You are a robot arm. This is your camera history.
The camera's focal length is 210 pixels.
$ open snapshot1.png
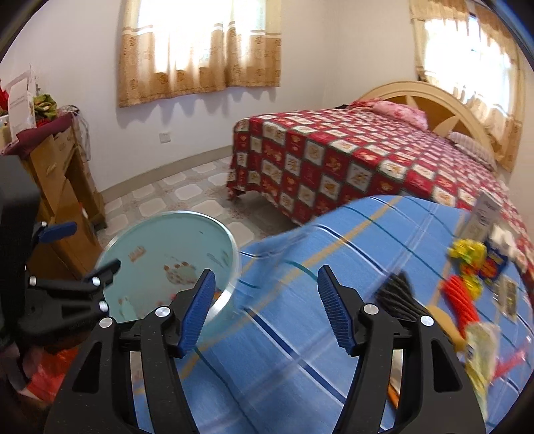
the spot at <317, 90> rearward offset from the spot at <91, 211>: 132 cm
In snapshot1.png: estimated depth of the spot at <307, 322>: 17 cm
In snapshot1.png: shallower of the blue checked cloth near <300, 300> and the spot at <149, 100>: The blue checked cloth near <300, 300>
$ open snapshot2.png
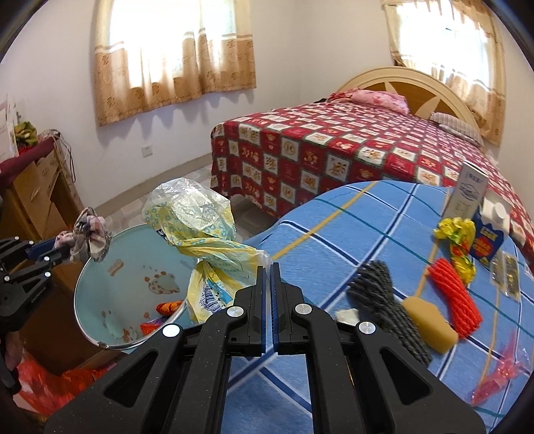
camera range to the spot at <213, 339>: 6 cm
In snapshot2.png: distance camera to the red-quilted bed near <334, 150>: 60 cm
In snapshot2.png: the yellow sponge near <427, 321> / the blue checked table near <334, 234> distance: 16 cm
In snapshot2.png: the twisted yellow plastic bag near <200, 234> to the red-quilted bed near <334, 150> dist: 58 cm
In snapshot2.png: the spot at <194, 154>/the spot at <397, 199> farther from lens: The spot at <194, 154>
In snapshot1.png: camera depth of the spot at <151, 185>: 152 cm
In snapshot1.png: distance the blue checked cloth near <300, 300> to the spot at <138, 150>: 166 cm
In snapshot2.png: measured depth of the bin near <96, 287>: 25 cm
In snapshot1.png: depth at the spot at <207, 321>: 19 cm
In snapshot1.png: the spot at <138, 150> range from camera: 134 cm
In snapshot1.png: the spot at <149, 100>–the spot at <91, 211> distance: 87 cm
